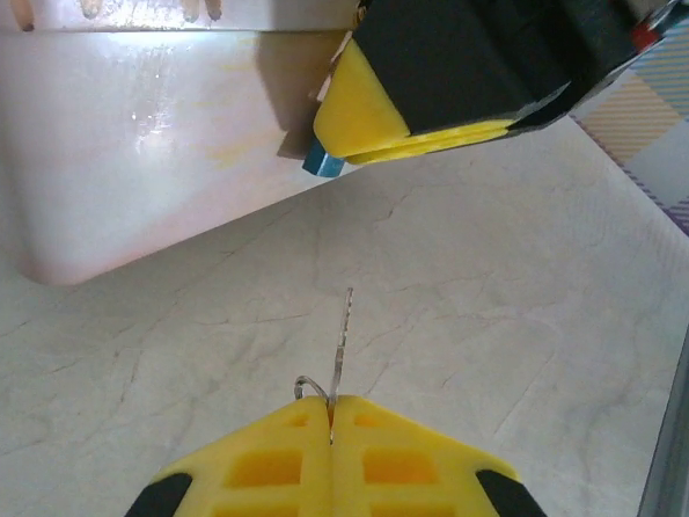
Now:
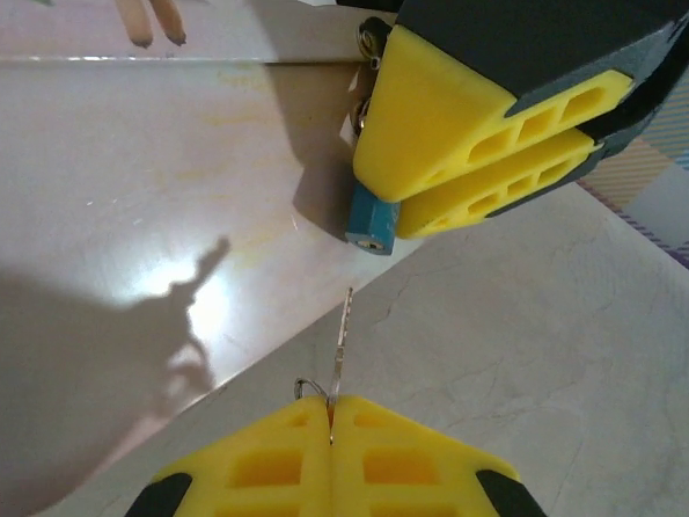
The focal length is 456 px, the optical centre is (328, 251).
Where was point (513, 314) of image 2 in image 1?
[507, 236]
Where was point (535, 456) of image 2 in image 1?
[511, 355]
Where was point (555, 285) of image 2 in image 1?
[549, 218]
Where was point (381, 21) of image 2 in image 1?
moved
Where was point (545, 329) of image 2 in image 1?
[535, 254]
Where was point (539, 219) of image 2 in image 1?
[542, 157]
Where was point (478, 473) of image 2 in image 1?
on the gripper
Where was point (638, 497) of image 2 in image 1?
[597, 402]
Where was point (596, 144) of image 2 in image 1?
moved
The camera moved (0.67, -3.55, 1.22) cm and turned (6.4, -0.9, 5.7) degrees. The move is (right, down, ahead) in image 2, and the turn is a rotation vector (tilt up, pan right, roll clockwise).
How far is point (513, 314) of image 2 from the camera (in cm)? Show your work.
In image 1: (507, 236)
Lens distortion: small
With the camera's turn undone = (507, 236) rotated by (-6.4, 0.9, -5.7) degrees = (516, 269)
Disparity in y = 269 - 314 = -45 px
Pixels from centre = 269 - 251 = 18 px
Depth = (focal length * move down - pixels from centre * move ahead) / disparity = (456 * (-3.55) - 18 * 1.22) / (-45) = (-1618.8 - 21.96) / (-45) = -1640.76 / (-45) = 36.5 cm
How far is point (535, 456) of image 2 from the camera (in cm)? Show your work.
In image 1: (511, 355)
Lens distortion: small
With the camera's turn undone = (511, 355) rotated by (-6.4, 0.9, -5.7) degrees = (537, 391)
Disparity in y = 391 - 456 = -65 px
Pixels from centre = 391 - 251 = 140 px
Depth = (focal length * move down - pixels from centre * move ahead) / disparity = (456 * (-3.55) - 140 * 1.22) / (-65) = (-1618.8 - 170.8) / (-65) = -1789.6 / (-65) = 27.5 cm
